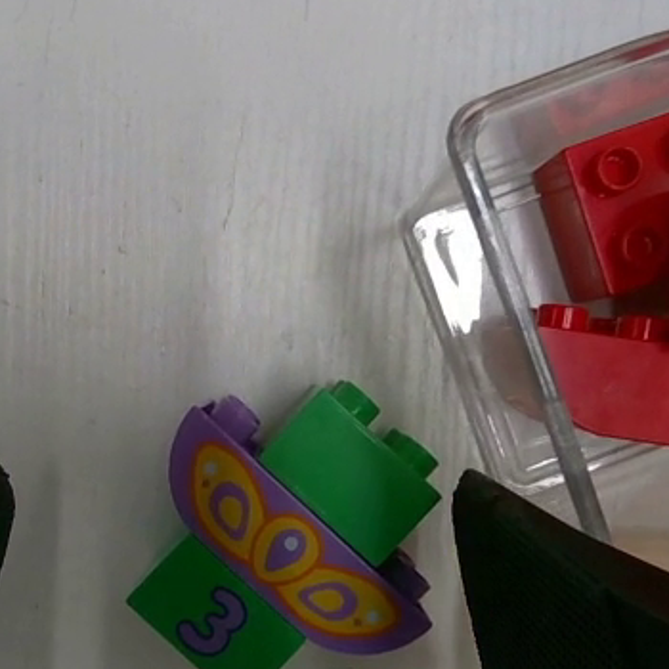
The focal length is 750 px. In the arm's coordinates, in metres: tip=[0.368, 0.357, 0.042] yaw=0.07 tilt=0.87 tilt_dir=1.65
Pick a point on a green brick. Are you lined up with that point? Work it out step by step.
Green brick: at (172, 597)
Going straight down, the gripper lands at: (228, 486)
Gap right in the image ≈ -0.011 m
Gap up in the image ≈ -0.022 m
Image right, in the arm's axes = (cos(yaw), sin(yaw)) = (cos(0.07), sin(0.07)) = (0.998, 0.070)
Image up, in the arm's axes = (-sin(yaw), cos(yaw)) = (-0.070, 0.998)
Move = gap right × image right + gap up × image up = -0.011 × (0.998, 0.070) + (-0.022) × (-0.070, 0.998) = (-0.009, -0.023) m
New position = tip + move = (0.368, 0.357) + (-0.009, -0.023) = (0.359, 0.334) m
Length of the move = √((-0.009)² + (-0.023)²) = 0.025 m
Lined up (within 0.02 m)? 0.025 ≥ 0.02, so no
